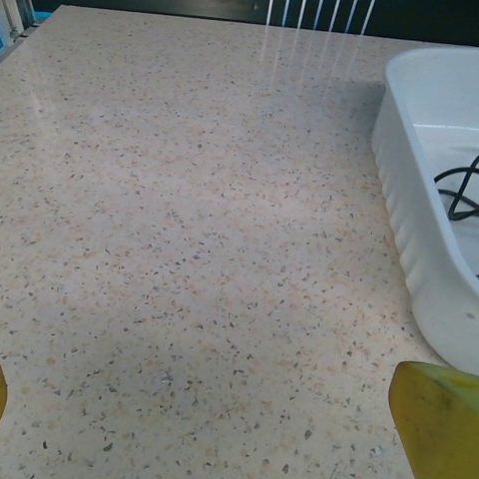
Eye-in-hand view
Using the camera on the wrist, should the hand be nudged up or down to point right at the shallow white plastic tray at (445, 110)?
Up, toward the shallow white plastic tray.

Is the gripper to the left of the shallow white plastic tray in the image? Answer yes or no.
yes

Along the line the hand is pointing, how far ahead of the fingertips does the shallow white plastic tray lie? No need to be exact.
Approximately 260 mm.

